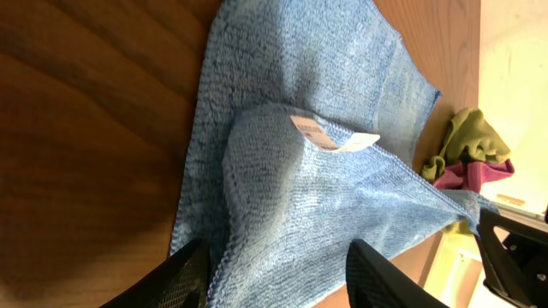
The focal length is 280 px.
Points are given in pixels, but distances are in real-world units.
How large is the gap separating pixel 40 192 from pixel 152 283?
41mm

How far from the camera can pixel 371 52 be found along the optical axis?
0.18 meters

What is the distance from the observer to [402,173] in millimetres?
201

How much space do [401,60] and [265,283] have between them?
0.642ft

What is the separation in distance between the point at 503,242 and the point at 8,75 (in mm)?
350

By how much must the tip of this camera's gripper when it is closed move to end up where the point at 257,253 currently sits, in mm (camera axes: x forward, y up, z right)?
(16, -6, -7)

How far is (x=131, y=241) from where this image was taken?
9.6 cm

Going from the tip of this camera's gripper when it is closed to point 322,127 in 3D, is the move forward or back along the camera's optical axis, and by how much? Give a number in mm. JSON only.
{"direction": "forward", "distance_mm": 51}

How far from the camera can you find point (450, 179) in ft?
1.41

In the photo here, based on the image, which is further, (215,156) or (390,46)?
(390,46)

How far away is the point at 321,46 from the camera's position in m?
0.14

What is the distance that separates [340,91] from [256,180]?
0.09 m

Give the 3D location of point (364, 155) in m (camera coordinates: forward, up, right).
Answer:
(0.183, -0.001, 0.058)

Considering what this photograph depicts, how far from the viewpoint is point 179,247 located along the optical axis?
0.11 m

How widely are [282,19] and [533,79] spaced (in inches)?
27.40

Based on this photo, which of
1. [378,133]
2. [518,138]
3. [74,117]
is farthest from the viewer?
[518,138]

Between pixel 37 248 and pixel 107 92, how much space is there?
0.155 feet

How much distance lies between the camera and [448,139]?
0.48 meters

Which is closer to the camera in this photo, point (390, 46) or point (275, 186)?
point (275, 186)

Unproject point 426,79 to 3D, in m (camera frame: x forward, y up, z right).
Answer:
(0.315, 0.085, 0.172)

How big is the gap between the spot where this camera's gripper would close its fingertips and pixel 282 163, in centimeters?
3.6

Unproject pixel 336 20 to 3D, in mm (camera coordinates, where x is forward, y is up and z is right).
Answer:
(146, 71, 31)

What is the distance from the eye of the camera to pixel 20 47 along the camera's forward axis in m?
0.06

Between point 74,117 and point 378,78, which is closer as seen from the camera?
point 74,117

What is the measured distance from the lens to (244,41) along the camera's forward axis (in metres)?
0.11

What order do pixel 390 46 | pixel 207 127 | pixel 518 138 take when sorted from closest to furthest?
pixel 207 127
pixel 390 46
pixel 518 138

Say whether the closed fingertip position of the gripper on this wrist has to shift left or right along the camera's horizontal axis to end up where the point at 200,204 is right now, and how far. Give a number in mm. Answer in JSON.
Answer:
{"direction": "left", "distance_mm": 29}
